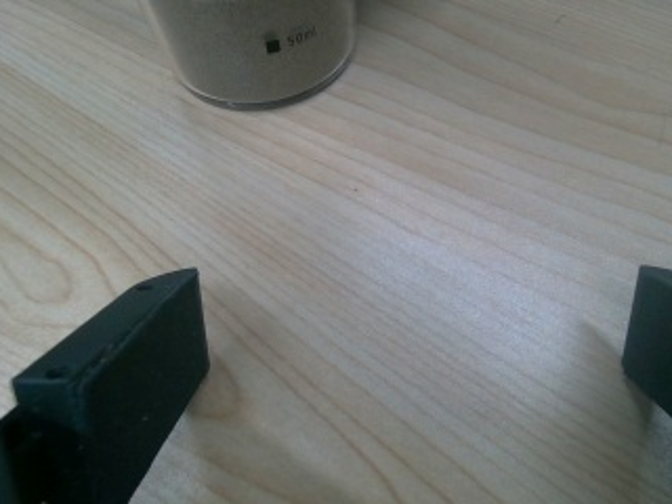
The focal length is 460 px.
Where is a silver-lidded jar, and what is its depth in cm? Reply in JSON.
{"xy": [259, 51], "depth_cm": 14.6}
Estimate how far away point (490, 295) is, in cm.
13.0
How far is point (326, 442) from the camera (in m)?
0.112
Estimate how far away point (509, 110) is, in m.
0.164
